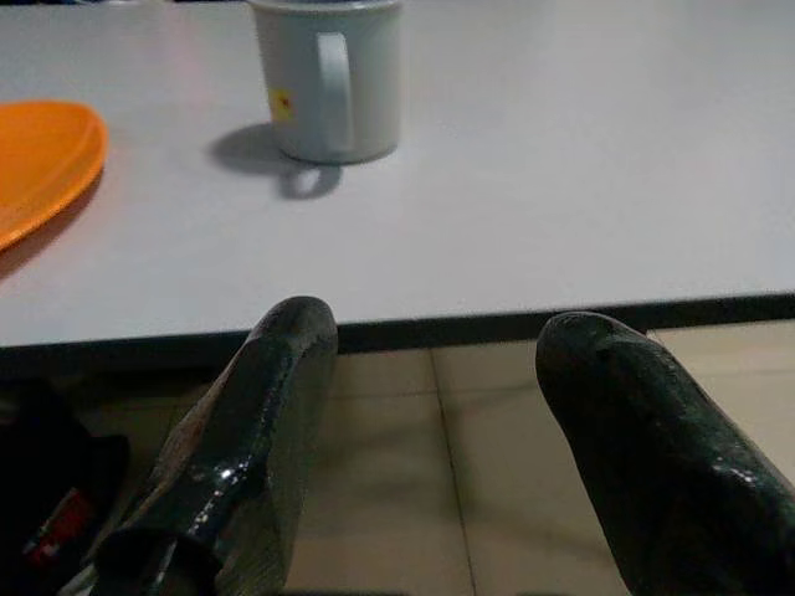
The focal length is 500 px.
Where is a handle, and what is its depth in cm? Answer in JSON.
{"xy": [332, 46], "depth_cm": 24.9}
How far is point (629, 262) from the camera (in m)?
0.216
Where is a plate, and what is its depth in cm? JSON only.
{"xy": [54, 142], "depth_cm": 30.1}
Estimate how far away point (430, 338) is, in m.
0.205
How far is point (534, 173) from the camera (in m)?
0.277
